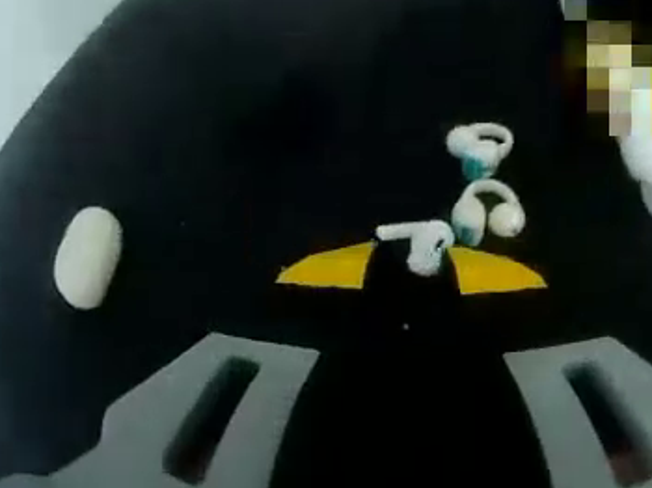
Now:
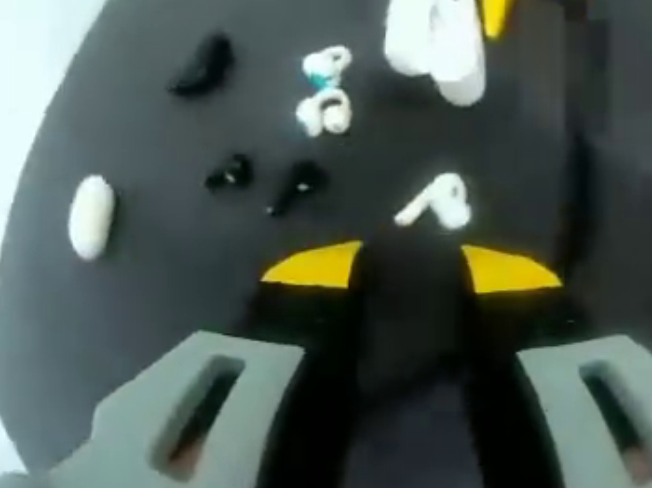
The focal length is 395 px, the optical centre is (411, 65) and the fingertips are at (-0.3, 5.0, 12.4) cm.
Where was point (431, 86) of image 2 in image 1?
[635, 194]
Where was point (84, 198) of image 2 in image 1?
[80, 233]
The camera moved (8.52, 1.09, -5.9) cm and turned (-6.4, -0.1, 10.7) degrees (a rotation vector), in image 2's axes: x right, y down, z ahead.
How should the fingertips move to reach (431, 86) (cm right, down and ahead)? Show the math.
In image 1: (635, 194)
Lens distortion: too large to triangulate
Depth by eye ≈ 19.8 cm
Right of the camera = (x − centre x) × depth / focal length = (431 − 411) × 19.8 / 395 = 1.0 cm
Down from the camera = (y − centre y) × depth / focal length = (86 − 65) × 19.8 / 395 = 1.1 cm
Offset = (right, down, depth) − fingertips = (1.0, 1.1, 19.8) − (-0.3, 5.0, 12.4) = (1.3, -3.9, 7.4) cm
Between the fingers? no
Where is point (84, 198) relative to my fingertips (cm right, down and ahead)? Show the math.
In image 1: (80, 233)
Lens distortion: too large to triangulate
Depth by eye ≈ 20.4 cm
Right of the camera ≈ -24.2 cm
Down from the camera ≈ 9.8 cm
Offset = (right, down, depth) − fingertips = (-24.2, 9.8, 20.4) − (-0.3, 5.0, 12.4) = (-23.9, 4.8, 8.0) cm
Between the fingers? no
